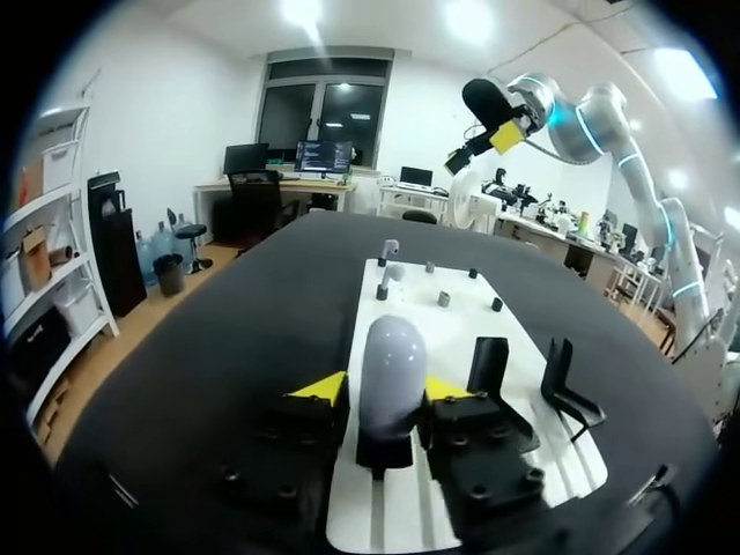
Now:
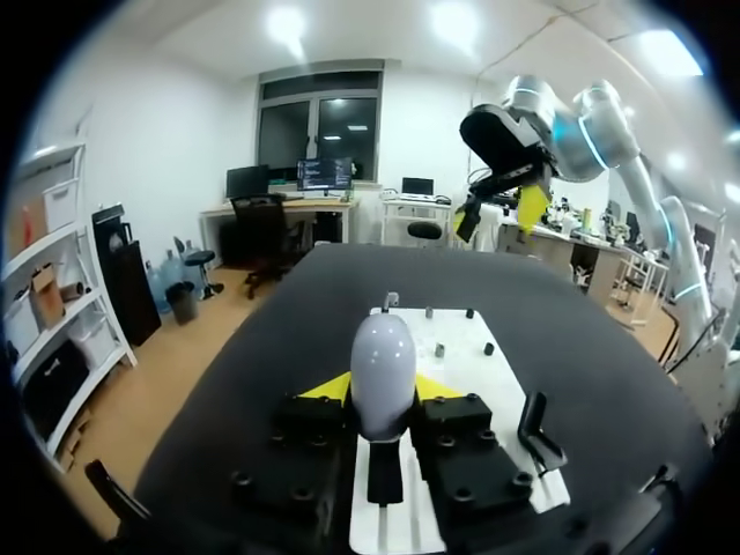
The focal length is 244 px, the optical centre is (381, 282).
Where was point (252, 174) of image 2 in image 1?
[251, 151]
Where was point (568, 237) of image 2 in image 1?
[564, 237]
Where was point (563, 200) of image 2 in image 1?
[561, 203]
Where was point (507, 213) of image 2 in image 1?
[504, 208]
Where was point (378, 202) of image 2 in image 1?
[375, 189]
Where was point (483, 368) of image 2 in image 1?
[492, 322]
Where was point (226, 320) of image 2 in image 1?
hidden
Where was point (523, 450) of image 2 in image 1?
[549, 411]
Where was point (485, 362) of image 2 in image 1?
[493, 317]
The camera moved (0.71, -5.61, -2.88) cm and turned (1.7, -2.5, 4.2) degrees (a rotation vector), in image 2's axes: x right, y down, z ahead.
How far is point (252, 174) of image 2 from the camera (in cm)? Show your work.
Same point in image 1: (251, 151)
Lens distortion: too large to triangulate
Depth ~ 222.3 cm
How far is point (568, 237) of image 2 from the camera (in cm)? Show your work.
Same point in image 1: (564, 237)
Lens distortion: too large to triangulate
Depth ~ 126.6 cm
